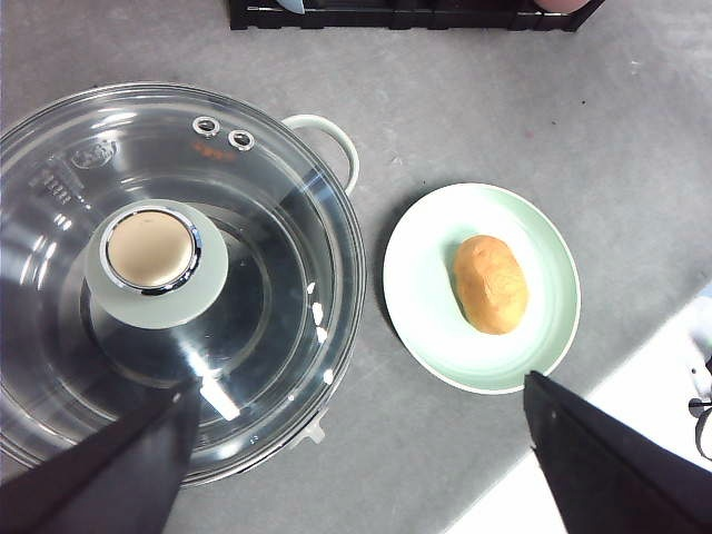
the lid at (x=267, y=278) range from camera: 41.9 cm.
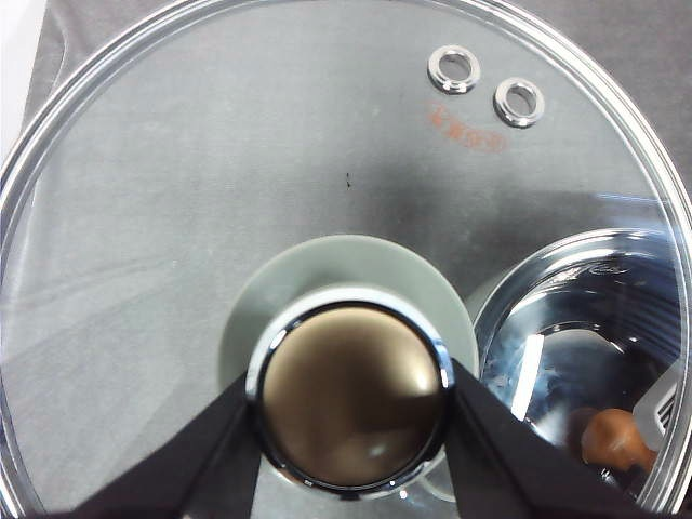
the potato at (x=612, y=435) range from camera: 34.1 cm.
